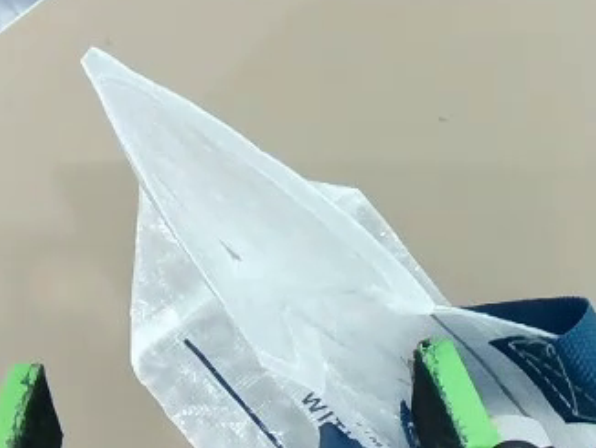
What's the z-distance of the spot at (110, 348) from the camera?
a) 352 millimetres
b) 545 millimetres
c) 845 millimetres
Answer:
a) 352 millimetres
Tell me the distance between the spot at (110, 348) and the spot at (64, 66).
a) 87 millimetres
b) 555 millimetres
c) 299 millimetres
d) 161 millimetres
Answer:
d) 161 millimetres
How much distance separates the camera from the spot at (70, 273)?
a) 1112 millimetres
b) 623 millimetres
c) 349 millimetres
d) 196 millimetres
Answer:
c) 349 millimetres
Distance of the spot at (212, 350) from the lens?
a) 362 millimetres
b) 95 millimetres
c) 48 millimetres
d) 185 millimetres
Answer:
a) 362 millimetres
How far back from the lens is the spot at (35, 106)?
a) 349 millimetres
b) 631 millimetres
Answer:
a) 349 millimetres
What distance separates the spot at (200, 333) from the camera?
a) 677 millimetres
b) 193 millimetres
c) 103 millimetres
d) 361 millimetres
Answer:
d) 361 millimetres
